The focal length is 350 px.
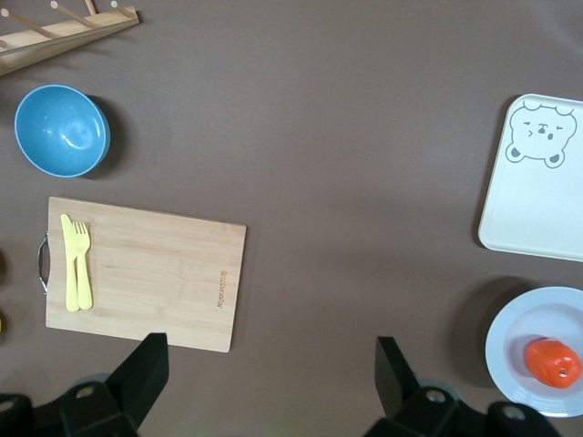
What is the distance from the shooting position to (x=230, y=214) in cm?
60.5

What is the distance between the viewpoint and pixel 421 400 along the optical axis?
0.104 m

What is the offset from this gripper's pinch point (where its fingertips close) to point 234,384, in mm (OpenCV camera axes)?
(-103, 245, 501)

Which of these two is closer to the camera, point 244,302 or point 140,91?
point 140,91

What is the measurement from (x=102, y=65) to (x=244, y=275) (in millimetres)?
412

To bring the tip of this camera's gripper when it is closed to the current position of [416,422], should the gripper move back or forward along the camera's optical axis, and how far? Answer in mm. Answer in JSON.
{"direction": "back", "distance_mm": 73}

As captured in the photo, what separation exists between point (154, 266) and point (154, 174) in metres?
0.158

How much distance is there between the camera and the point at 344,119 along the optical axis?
581mm

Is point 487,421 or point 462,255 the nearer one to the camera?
point 487,421

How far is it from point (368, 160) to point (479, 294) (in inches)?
12.80

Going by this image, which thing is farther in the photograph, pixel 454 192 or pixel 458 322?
pixel 458 322

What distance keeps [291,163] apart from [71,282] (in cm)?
43.0

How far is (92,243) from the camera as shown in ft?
1.965

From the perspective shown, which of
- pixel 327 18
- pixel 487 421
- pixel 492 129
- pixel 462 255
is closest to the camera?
pixel 487 421

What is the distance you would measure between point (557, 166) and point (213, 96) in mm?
596

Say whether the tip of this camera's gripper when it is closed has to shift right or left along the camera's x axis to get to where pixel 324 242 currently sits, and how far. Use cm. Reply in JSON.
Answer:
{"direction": "right", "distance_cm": 6.3}

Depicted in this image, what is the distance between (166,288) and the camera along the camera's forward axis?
24.27 inches

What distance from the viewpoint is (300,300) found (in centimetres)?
63.7

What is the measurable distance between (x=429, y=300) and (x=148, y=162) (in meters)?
0.550

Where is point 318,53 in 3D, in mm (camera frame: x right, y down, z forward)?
(38, -269, 560)

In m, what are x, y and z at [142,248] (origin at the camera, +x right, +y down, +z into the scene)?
(-0.260, 0.044, 0.602)

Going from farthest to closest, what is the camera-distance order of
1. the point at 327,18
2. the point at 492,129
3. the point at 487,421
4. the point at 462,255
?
the point at 462,255, the point at 492,129, the point at 327,18, the point at 487,421

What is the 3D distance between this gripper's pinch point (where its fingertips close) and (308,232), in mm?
454

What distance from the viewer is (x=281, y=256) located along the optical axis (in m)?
0.621

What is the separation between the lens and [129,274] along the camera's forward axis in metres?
0.611

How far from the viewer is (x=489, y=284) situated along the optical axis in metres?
0.643

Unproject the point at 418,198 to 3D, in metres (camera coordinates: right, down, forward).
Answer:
(0.215, -0.041, 0.609)
